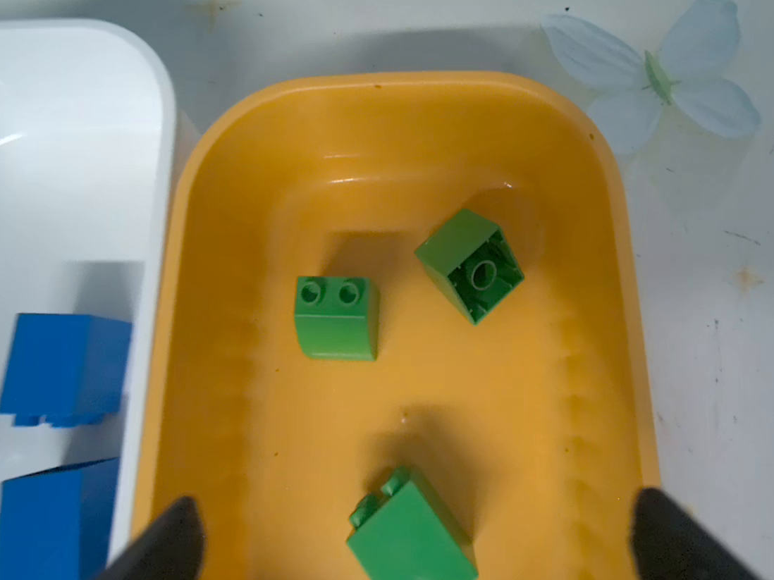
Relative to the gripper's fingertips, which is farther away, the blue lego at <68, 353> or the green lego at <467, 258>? The blue lego.
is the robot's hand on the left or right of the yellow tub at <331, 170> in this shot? Right.
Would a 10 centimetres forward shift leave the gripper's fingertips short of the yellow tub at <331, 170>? Yep.
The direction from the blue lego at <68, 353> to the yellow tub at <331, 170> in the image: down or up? Up.
